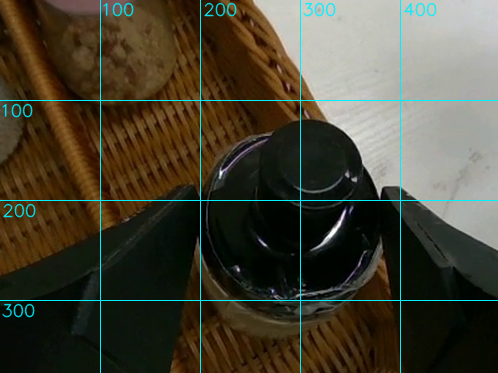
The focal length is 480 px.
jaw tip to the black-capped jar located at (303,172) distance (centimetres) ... 4.2
